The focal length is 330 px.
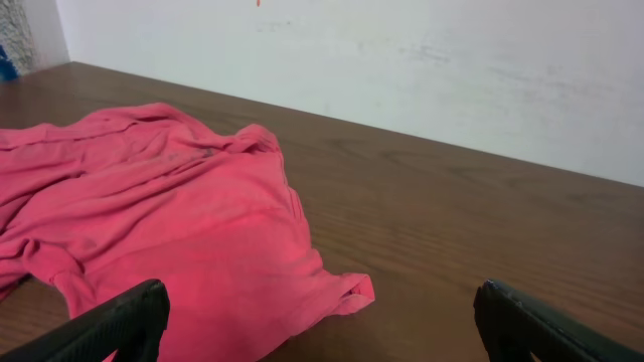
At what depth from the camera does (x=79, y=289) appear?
0.812 feet

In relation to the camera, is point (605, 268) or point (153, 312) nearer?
point (153, 312)

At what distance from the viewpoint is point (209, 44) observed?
57.0 cm

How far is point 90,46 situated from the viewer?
23.67 inches

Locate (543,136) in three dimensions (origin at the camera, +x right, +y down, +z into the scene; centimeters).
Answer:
(39.7, -8.3, 58.7)

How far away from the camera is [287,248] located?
1.040 ft

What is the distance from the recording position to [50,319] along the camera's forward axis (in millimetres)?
226

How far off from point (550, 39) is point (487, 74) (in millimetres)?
99

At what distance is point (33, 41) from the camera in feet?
1.79

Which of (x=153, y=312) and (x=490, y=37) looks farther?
(x=490, y=37)

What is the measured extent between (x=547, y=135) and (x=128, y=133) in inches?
27.02

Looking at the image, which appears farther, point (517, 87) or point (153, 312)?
point (517, 87)

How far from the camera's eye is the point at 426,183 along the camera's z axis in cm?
47.3

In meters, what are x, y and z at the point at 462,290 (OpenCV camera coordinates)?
(0.134, 0.105, 0.316)

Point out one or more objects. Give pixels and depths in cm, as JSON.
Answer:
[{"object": "shirt", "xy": [181, 210], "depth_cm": 33.8}]

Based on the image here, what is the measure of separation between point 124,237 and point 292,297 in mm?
165

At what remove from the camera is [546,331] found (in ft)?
0.22

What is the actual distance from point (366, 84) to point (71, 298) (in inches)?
19.45
